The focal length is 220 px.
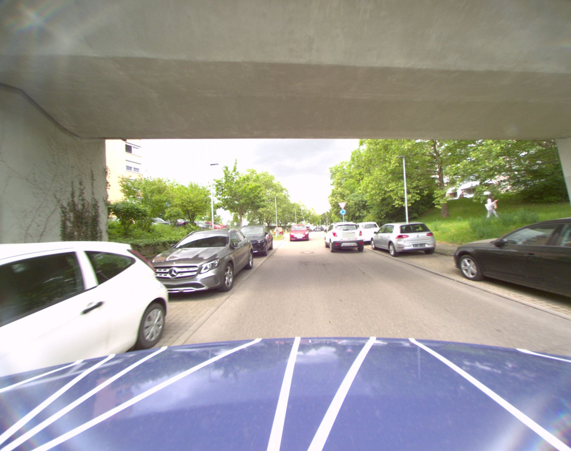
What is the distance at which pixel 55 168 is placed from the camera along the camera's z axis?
270 inches

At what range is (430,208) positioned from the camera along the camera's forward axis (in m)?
28.3

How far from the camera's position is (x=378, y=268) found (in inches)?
314

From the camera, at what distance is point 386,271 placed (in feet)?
24.2

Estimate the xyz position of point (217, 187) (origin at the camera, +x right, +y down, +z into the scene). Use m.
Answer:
(-7.92, -4.46, 26.99)

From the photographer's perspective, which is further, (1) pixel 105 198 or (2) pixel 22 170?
(1) pixel 105 198

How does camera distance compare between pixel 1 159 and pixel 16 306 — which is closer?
pixel 16 306

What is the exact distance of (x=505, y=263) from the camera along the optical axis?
4.14m

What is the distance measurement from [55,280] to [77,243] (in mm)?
6888

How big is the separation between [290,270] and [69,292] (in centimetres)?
654

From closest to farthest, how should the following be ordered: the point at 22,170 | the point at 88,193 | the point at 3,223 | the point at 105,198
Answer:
the point at 3,223, the point at 22,170, the point at 88,193, the point at 105,198

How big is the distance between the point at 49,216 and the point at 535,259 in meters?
11.3

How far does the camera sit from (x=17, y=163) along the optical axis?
232 inches

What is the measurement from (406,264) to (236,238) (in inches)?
249

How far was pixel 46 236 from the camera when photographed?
6477mm

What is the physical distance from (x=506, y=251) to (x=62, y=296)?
6772 mm

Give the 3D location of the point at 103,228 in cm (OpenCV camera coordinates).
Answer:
(-656, 9, 853)

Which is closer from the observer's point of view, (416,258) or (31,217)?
(31,217)

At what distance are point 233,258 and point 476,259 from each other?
5.97 metres

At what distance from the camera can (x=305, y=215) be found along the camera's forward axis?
60591mm

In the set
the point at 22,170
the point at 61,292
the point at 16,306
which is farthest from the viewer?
the point at 22,170

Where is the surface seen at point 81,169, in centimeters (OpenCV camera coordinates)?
(-663, -184, 772)

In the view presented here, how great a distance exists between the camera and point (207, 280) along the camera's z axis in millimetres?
4866
